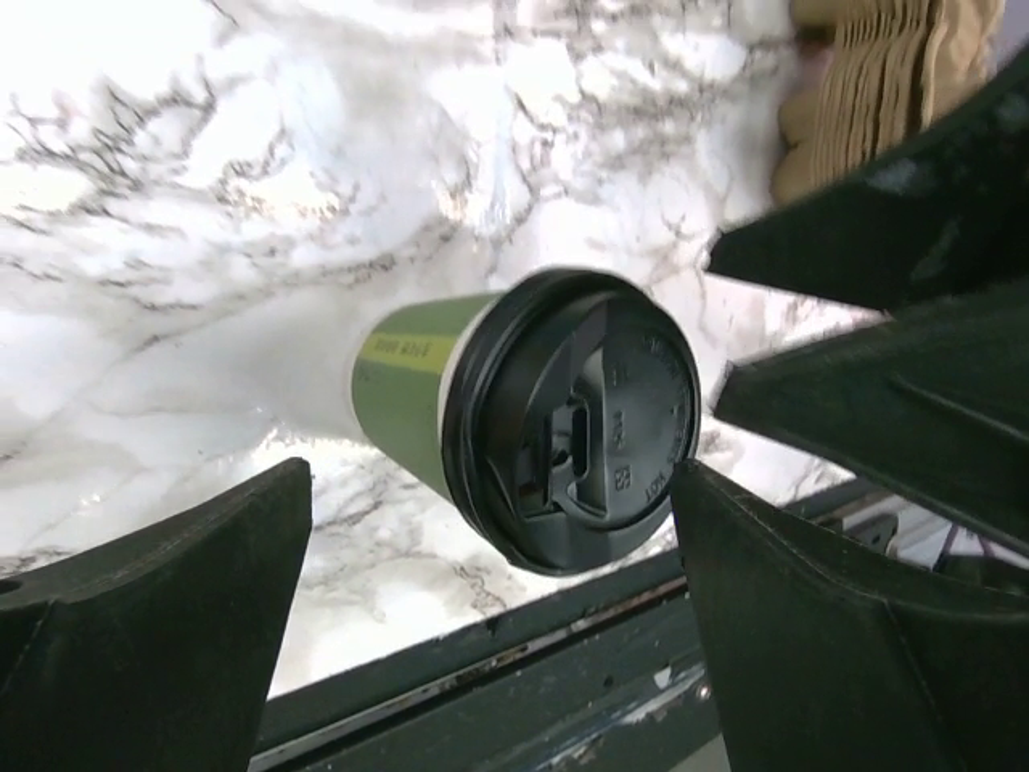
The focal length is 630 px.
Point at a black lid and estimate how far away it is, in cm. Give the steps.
Location: (573, 414)
Endpoints: (514, 563), (625, 281)
Apparent span = sqrt((625 - 514)**2 + (563 - 281)**2) = 303 px
True span ~ 8.1 cm
Depth = focal length * true span / apparent span = 630 * 8.1 / 303 = 16.8 cm
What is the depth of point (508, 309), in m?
0.159
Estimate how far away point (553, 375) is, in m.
0.155
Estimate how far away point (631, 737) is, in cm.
38.9
